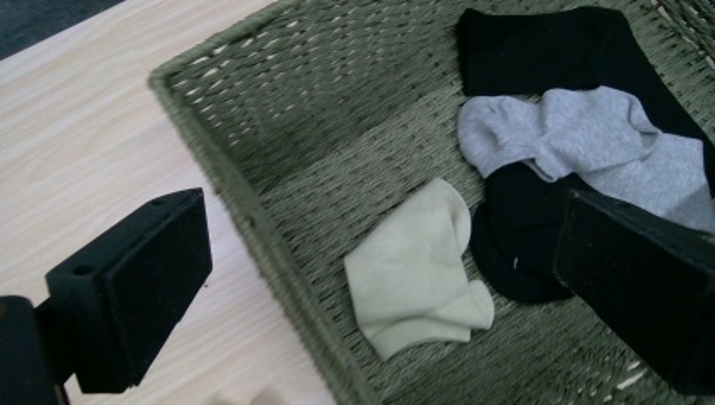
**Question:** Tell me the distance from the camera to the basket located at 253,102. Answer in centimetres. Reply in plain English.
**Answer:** From the viewpoint of this photo, the basket located at 253,102 is 23.5 cm away.

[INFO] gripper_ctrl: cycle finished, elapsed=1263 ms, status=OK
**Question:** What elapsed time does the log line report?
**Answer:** The log line reports an elapsed time of 1263 ms.

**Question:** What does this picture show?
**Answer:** A robot gripper's black jaws are over a woven basket holding cream, grey and black socks, on a pale wood-grain surface.

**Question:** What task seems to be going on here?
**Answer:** The gripper seems to be picking up or sorting socks in a basket.

